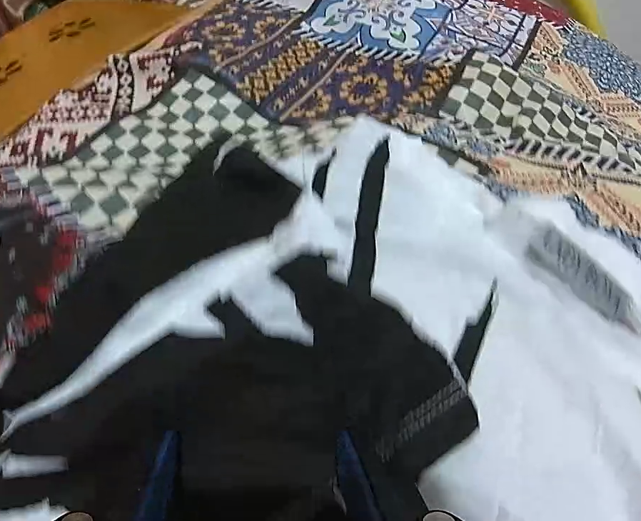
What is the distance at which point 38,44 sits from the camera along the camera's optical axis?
500mm

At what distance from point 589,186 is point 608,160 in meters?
0.04

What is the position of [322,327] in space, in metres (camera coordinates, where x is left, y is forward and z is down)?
(-0.001, 0.123, 0.019)

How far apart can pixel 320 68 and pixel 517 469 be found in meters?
0.37

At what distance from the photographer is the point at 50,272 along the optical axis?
181 mm

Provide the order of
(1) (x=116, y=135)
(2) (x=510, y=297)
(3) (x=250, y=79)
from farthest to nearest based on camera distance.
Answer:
(3) (x=250, y=79) → (1) (x=116, y=135) → (2) (x=510, y=297)

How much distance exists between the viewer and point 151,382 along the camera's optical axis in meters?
0.12

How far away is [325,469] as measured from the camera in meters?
0.11

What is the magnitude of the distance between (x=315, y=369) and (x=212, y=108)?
28.8 centimetres

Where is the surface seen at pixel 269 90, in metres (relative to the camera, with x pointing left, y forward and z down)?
(0.039, 0.359, -0.148)

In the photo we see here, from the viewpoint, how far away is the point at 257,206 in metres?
0.15

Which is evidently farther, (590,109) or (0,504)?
(590,109)

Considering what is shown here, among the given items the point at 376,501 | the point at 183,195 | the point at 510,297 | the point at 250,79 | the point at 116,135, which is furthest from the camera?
the point at 250,79

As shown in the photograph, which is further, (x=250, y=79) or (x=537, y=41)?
(x=537, y=41)

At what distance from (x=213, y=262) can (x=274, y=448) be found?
6.1 cm

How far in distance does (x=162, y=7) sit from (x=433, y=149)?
1.697ft

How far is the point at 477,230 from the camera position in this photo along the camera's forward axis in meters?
0.16

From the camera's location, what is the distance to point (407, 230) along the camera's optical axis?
0.16 m

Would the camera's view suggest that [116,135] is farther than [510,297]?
Yes

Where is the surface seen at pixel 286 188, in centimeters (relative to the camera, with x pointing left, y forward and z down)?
(1.1, 15.4, -2.6)

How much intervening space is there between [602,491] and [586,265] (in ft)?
0.26

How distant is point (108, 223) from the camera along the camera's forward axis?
0.733 feet

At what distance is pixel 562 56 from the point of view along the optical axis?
39.4 cm
